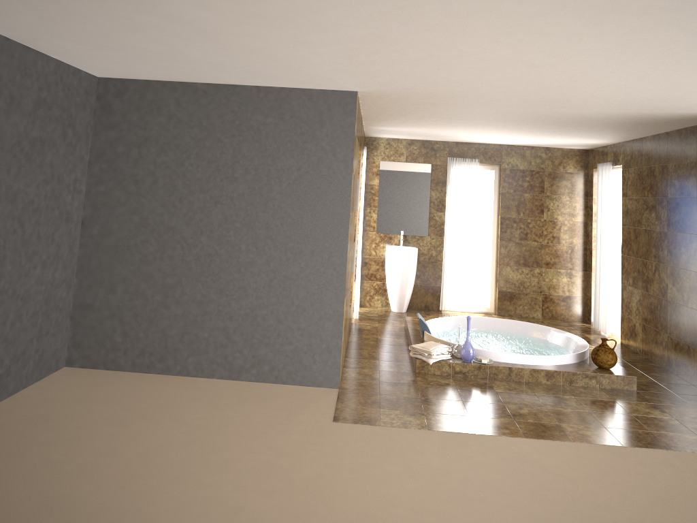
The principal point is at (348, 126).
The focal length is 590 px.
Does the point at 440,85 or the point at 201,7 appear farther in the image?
the point at 440,85

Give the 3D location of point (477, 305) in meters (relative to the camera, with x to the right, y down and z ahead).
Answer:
(2.08, 2.88, 9.46)

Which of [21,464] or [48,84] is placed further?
[48,84]

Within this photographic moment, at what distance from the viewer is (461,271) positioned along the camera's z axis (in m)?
8.61

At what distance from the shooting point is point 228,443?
145 inches

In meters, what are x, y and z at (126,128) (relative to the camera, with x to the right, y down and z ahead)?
(-1.96, 0.02, 5.21)

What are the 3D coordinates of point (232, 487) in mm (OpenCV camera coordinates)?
(-622, 1934, 3152)

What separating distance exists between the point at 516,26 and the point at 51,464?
348 centimetres

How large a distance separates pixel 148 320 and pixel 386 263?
13.4 ft

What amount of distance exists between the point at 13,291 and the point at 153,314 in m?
1.16

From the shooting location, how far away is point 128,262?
5.06m

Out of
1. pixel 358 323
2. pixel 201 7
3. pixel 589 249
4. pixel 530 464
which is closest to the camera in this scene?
pixel 201 7

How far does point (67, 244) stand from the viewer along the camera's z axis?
491cm

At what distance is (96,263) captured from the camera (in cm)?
508

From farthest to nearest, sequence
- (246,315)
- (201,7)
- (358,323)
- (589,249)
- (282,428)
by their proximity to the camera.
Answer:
(589,249)
(358,323)
(246,315)
(282,428)
(201,7)

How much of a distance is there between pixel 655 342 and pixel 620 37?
4751 millimetres

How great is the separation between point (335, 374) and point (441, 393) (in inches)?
35.2

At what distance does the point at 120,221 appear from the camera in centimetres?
511

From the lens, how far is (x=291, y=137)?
5.13 metres

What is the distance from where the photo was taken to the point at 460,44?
343cm

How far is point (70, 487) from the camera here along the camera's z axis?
3.05 m

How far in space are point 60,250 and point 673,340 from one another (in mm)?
5934

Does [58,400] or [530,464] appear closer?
[530,464]
